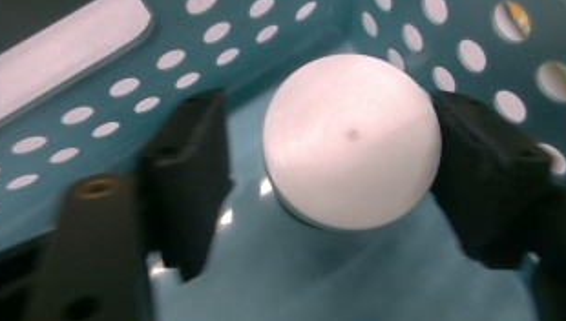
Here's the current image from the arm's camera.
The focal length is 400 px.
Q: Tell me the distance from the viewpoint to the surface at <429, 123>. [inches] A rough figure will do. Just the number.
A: 3
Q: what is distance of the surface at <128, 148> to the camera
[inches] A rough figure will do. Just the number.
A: 6
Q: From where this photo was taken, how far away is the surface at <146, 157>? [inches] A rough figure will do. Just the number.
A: 3
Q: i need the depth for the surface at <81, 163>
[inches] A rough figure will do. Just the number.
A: 5
